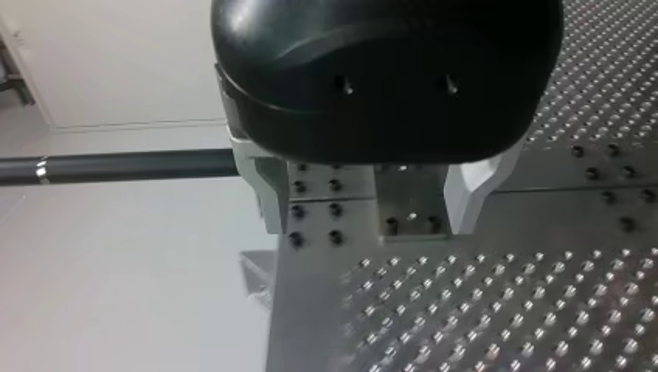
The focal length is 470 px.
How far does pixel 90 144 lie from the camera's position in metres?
1.676

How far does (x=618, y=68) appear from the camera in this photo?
1.715 feet

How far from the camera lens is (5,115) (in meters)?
1.850

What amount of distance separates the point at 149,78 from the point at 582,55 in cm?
141.1

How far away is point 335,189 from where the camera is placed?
392 mm

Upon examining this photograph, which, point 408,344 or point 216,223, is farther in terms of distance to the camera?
point 216,223

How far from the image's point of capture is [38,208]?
1.522 m

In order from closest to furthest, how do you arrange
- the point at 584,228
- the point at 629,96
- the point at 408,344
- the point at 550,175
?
the point at 408,344, the point at 584,228, the point at 550,175, the point at 629,96

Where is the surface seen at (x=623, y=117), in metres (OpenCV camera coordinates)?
(0.276, -0.080, 0.453)

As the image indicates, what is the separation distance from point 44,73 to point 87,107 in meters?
0.164

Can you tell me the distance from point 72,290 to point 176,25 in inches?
33.50

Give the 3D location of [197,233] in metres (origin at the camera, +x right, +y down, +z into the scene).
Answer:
(-0.409, 0.098, 1.416)

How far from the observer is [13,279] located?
131.2cm

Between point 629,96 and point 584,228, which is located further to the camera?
point 629,96

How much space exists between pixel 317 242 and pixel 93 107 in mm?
1588

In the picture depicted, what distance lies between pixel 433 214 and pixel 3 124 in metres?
1.982

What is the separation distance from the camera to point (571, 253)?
1.080 ft

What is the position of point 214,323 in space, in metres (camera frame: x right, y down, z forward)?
(-0.296, 0.305, 1.173)

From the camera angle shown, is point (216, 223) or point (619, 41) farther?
point (216, 223)

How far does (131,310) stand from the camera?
121.2cm

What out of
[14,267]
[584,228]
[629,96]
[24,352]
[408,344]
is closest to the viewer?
[408,344]

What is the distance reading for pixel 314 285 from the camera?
31.9 cm

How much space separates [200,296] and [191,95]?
2.496 ft
